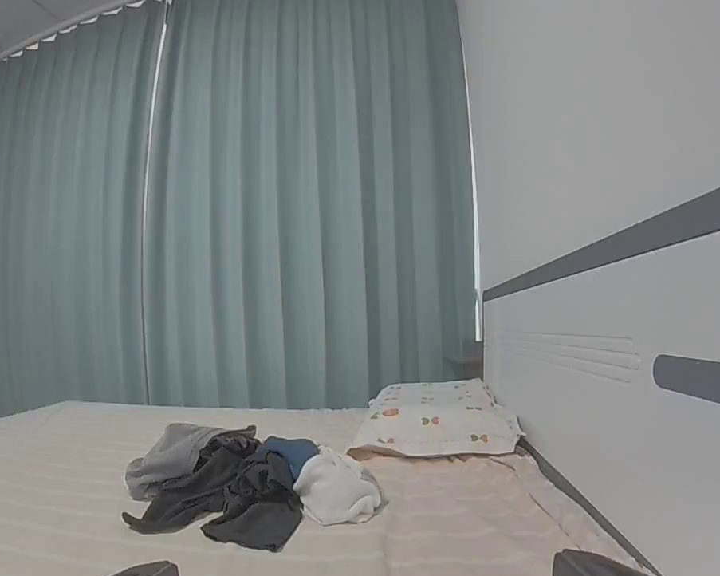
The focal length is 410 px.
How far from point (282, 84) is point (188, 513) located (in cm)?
207.5

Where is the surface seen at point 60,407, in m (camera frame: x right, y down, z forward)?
(-1.360, 0.491, 1.550)

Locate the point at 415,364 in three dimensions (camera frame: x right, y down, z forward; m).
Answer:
(0.266, 0.366, 1.950)

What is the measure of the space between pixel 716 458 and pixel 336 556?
1.603 ft

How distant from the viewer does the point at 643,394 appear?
0.451 metres

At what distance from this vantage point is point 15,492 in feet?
2.093

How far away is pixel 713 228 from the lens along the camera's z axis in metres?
0.340

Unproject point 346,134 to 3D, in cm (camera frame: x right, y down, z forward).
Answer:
(-6.5, -76.2, 202.5)

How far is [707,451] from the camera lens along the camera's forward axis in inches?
12.34

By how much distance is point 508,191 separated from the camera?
1.272 meters

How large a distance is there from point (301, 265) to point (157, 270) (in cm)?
79.2

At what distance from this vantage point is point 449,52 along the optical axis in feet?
6.627

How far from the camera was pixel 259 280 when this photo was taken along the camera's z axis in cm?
199.5

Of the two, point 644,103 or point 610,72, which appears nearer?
point 644,103

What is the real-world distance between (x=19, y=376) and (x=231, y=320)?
5.223ft

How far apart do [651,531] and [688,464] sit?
11.5cm

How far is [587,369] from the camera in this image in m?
0.635

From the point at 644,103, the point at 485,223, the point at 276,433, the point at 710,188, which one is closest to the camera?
the point at 710,188

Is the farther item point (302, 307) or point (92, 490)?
point (302, 307)

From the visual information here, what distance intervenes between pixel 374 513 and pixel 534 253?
28.62 inches

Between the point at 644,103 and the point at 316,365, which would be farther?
the point at 316,365

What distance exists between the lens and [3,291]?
2193mm

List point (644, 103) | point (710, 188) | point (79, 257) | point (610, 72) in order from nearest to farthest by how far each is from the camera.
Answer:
point (710, 188) < point (644, 103) < point (610, 72) < point (79, 257)
